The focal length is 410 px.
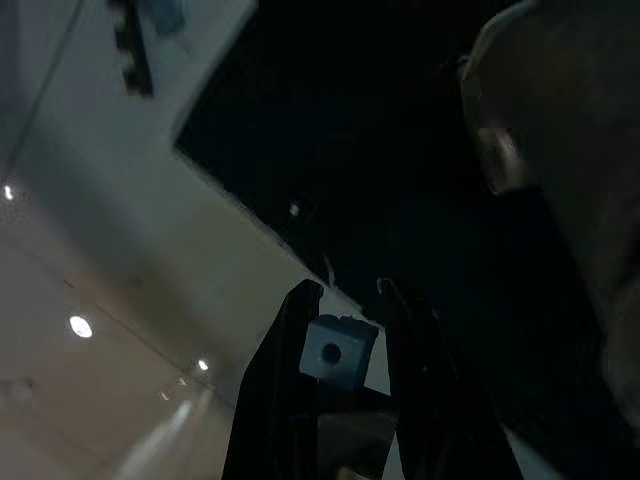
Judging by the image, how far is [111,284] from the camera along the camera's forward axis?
33.80 inches

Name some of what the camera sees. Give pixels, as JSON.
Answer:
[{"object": "small pale scrap", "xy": [295, 209]}]

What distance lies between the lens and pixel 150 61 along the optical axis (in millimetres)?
588

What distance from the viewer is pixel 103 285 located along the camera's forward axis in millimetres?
863
